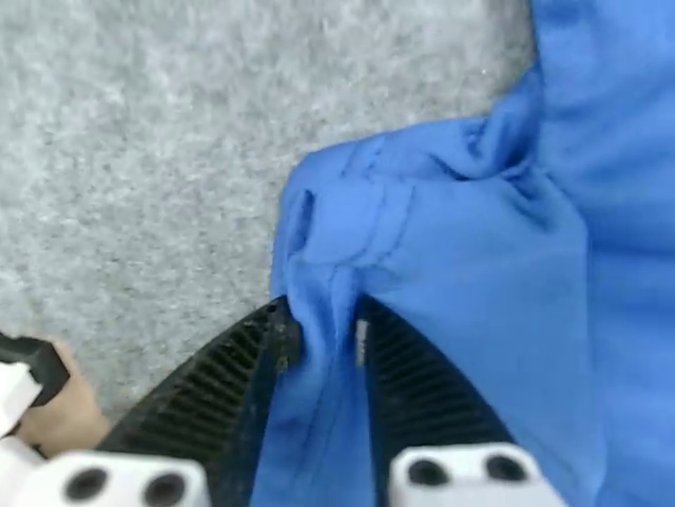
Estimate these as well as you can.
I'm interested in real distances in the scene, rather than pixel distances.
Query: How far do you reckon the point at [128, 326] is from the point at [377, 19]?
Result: 9.8 cm
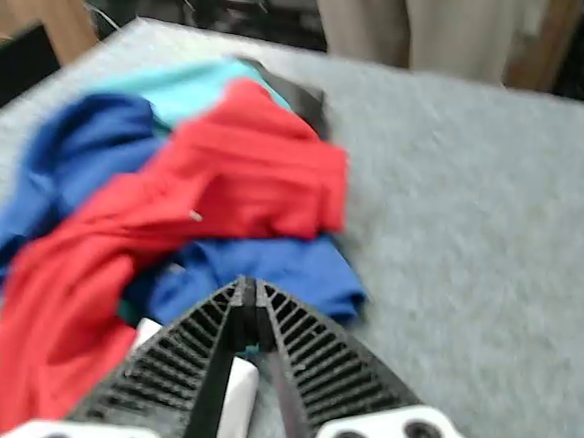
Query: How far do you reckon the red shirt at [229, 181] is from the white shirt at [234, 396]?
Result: 11.7 cm
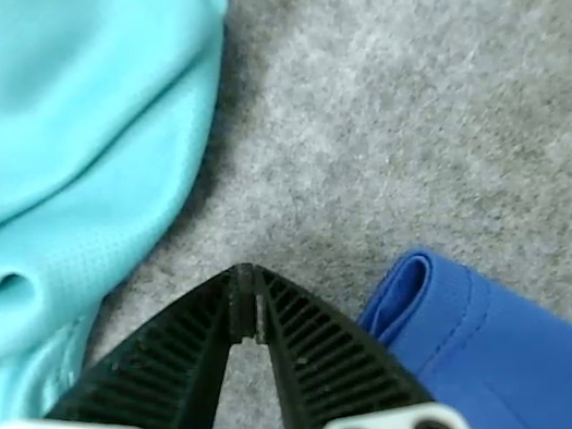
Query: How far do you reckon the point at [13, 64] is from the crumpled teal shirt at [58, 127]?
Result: 1.4 cm
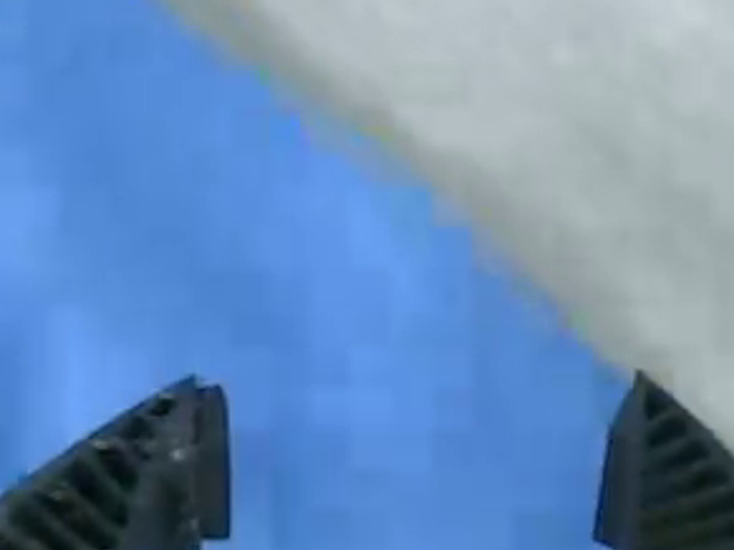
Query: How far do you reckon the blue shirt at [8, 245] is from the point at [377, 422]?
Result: 7.0 cm
